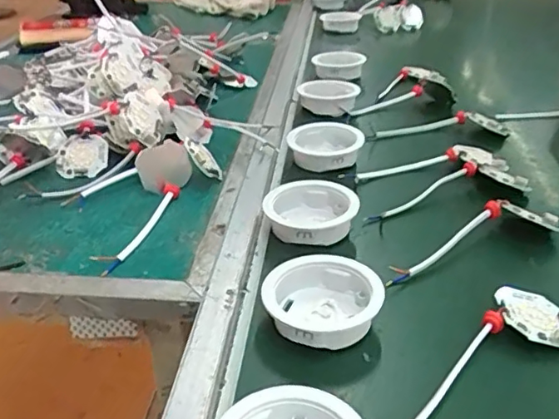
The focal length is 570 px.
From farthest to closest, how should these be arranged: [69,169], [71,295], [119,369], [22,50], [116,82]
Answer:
[119,369], [22,50], [116,82], [69,169], [71,295]

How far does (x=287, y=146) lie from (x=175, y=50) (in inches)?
11.72

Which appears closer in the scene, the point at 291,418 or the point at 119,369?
the point at 291,418

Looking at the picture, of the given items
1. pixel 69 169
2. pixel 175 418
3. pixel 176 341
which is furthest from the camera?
pixel 69 169

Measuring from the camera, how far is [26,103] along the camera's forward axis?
0.599 meters

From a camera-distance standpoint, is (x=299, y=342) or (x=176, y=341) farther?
(x=176, y=341)

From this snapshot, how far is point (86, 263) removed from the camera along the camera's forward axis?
43.2cm

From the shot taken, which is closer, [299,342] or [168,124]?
[299,342]

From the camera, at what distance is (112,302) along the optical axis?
40.1cm

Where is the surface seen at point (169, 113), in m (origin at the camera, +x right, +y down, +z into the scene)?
(-0.113, -0.098, 0.586)

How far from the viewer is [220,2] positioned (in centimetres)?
115.4

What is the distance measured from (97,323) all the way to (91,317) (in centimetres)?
1.0

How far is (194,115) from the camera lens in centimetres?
61.4

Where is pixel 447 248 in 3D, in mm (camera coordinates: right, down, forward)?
(127, 30, 432)

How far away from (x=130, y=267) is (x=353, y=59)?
50.2 centimetres

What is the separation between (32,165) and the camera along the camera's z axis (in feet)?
1.834

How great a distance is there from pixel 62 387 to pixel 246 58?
889 mm

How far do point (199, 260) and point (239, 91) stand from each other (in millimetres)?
395

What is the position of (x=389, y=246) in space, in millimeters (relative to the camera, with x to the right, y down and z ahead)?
(83, 28, 429)

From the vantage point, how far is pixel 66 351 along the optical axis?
1.356m

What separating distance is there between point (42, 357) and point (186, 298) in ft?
3.672

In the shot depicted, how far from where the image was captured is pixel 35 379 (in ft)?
4.337

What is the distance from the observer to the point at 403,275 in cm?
39.7
